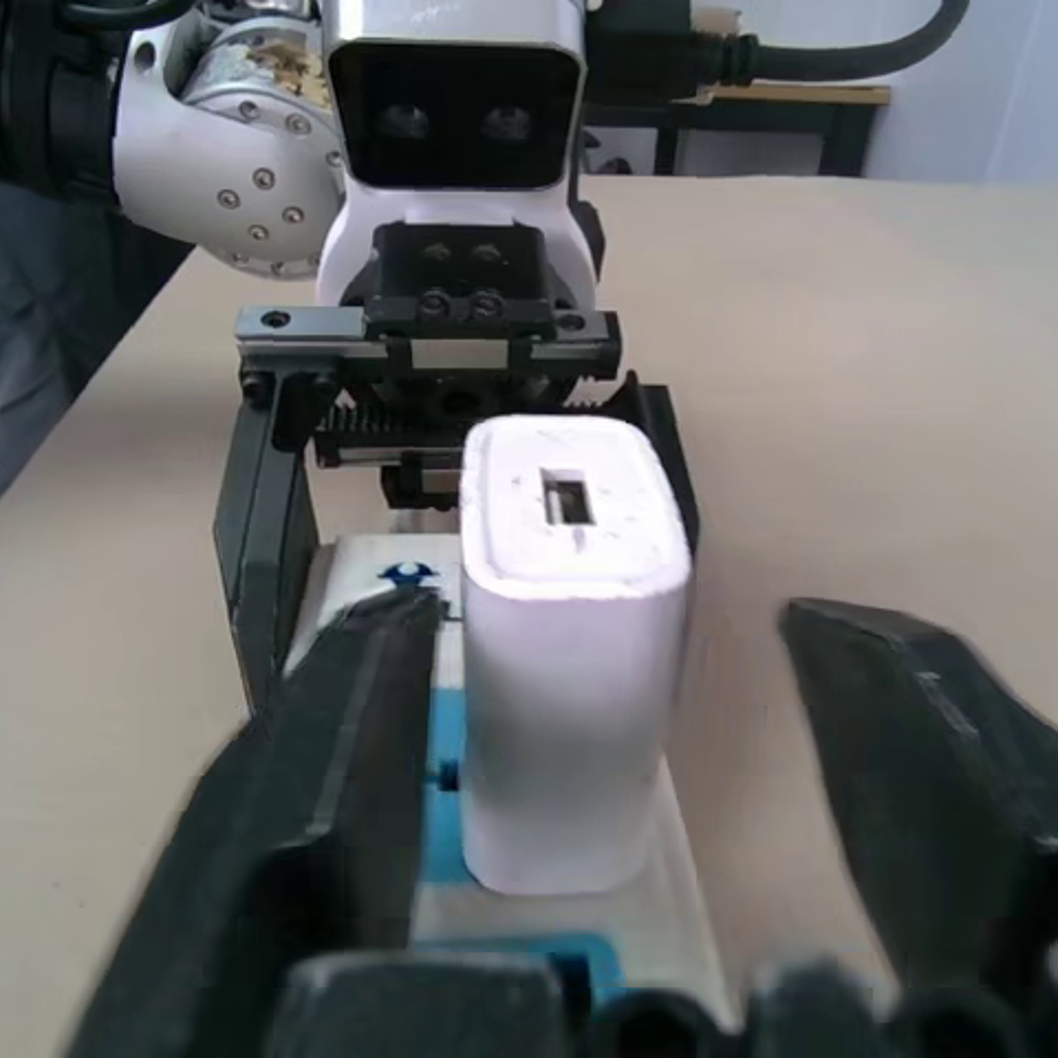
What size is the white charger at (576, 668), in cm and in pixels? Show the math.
Real size ≈ 6.1 cm
Endpoints: (576, 417), (576, 891)
Apparent size = 891 − 417 = 474 px
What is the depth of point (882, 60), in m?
0.177
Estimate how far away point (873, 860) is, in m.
0.083
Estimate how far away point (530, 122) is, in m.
0.148
